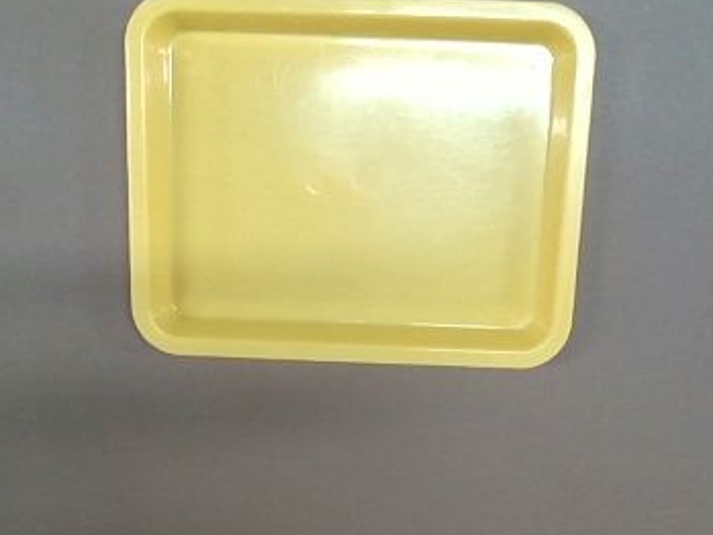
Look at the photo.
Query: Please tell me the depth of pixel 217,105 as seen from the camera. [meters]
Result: From the lens, pixel 217,105 is about 0.604 m away.
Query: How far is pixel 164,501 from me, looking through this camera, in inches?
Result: The camera is separated from pixel 164,501 by 25.6 in.
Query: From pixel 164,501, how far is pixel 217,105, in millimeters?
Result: In the real scene, pixel 164,501 and pixel 217,105 are separated by 326 mm, point to point.
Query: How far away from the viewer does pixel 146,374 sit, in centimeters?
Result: From the viewpoint of this photo, pixel 146,374 is 63.7 cm away.
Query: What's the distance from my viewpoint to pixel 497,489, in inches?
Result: Pixel 497,489 lies at roughly 25.0 in from the camera.
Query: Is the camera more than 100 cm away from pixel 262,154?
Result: no
